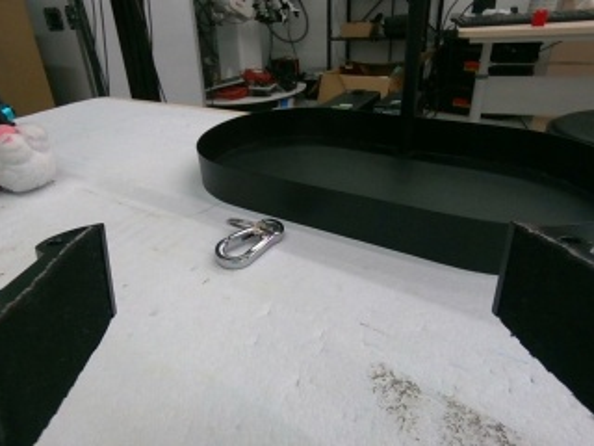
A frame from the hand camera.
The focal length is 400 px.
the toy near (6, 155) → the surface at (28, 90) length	179.4 centimetres.
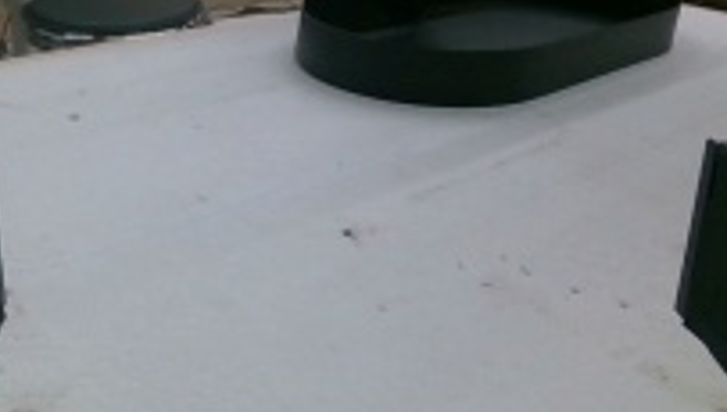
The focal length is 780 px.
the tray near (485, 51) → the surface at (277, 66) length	11.9 centimetres.
